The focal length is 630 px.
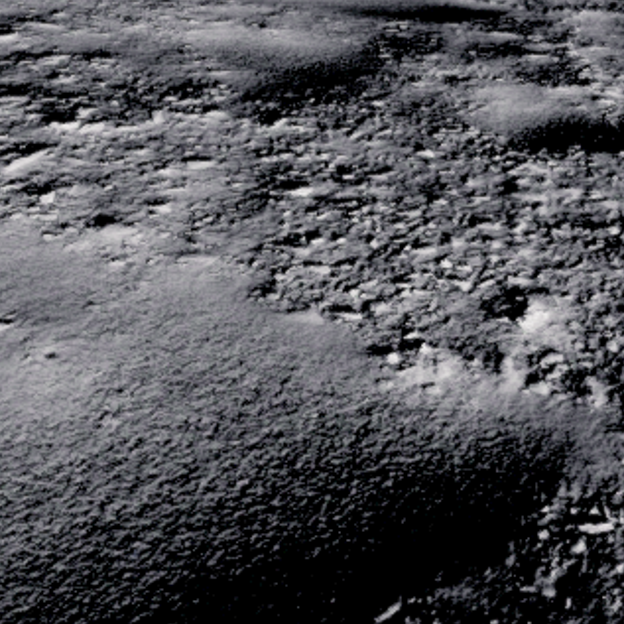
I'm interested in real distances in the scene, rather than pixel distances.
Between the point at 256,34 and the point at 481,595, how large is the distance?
3.21 meters

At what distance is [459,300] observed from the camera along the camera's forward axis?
1.70m

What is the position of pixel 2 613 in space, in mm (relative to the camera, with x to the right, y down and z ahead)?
(-462, 449, 875)

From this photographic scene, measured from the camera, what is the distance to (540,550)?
1.07m

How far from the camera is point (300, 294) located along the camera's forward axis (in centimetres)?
164

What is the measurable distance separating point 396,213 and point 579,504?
1.15 metres

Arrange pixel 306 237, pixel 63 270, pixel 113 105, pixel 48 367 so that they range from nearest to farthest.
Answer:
pixel 48 367
pixel 63 270
pixel 306 237
pixel 113 105

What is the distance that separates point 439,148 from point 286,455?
170 cm

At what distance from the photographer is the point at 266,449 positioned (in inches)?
47.1

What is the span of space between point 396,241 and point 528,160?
92 cm

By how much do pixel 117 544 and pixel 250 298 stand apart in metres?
0.76

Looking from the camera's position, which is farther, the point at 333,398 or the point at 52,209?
the point at 52,209

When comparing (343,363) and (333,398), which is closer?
(333,398)

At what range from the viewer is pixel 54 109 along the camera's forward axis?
2.45m

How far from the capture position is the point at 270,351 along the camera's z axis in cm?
144

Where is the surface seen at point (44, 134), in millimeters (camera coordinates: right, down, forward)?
(-913, -582, 2264)

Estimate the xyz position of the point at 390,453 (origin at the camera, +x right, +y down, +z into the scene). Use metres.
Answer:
(0.16, 0.29, 1.22)

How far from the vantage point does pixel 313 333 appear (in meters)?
1.51

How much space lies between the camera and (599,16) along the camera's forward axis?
4833mm

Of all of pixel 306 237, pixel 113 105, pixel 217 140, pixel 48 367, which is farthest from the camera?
pixel 113 105

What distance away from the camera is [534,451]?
49.9 inches

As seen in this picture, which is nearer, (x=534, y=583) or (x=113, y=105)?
(x=534, y=583)

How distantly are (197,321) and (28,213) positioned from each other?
68cm
